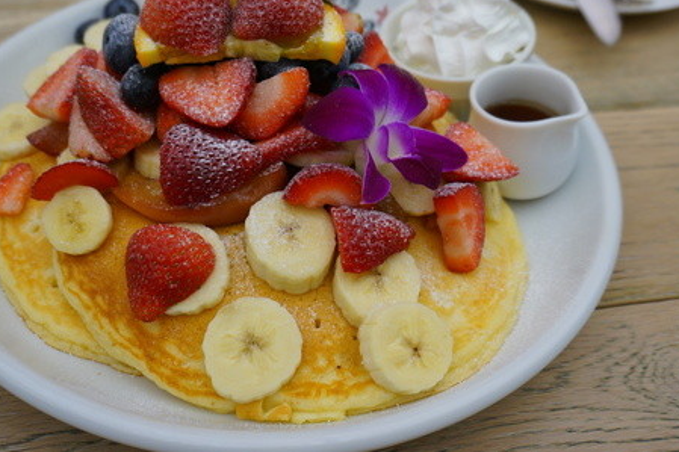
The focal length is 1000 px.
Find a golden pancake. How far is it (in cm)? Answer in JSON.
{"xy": [312, 312], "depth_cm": 41.5}
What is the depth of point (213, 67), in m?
0.437
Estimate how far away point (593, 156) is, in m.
0.485
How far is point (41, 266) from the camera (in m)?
0.435
